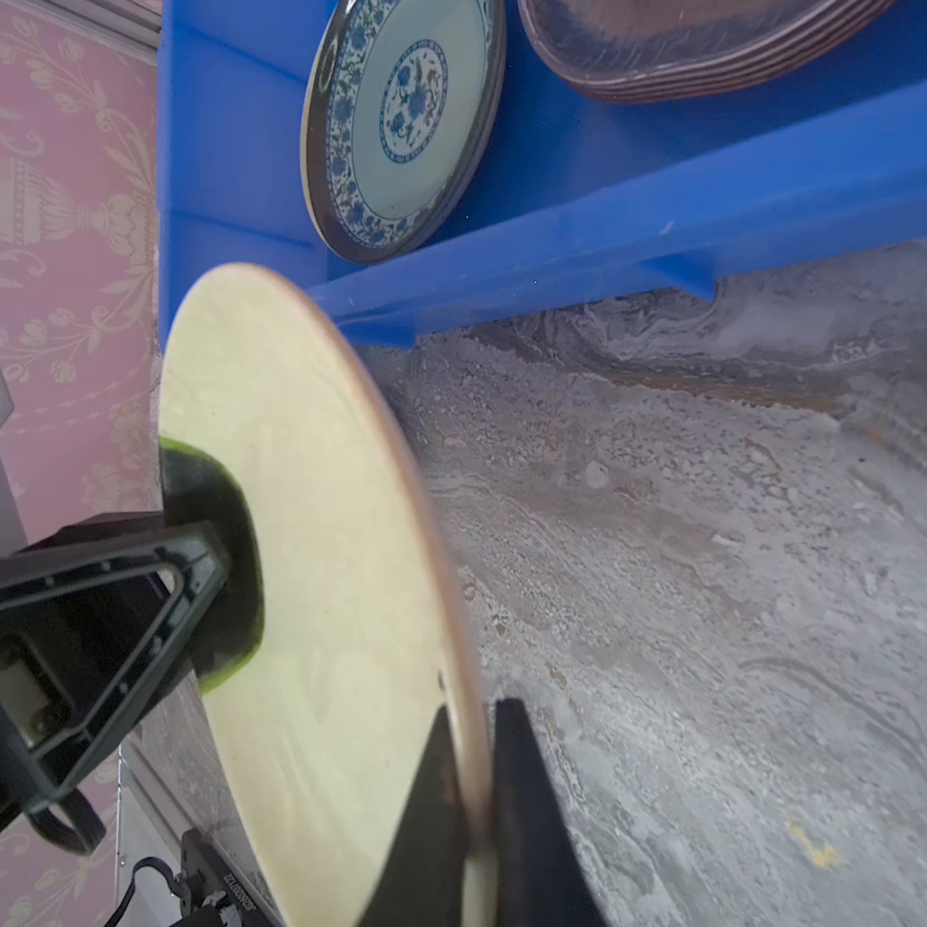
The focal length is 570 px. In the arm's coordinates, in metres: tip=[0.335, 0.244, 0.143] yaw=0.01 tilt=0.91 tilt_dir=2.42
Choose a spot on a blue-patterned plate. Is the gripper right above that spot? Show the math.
Blue-patterned plate: pixel (406, 76)
Spot straight below the gripper: (745, 604)
Offset right in the image ≈ -0.143 m
Offset up in the image ≈ 0.223 m
Image right, in the arm's axes = (cos(yaw), sin(yaw)) = (cos(0.01), sin(0.01)) = (1.000, 0.010)
Image up, in the arm's axes = (-sin(yaw), cos(yaw)) = (-0.010, 1.000)
Move = offset right × image right + offset up × image up = -0.143 × (1.000, 0.010) + 0.223 × (-0.010, 1.000) = (-0.145, 0.222) m
New position = tip + move = (0.335, 0.244) + (-0.145, 0.222) = (0.190, 0.466) m
Length of the move = √((-0.145)² + 0.222²) = 0.265 m
Lined up (within 0.02 m)? 0.265 ≥ 0.02, so no
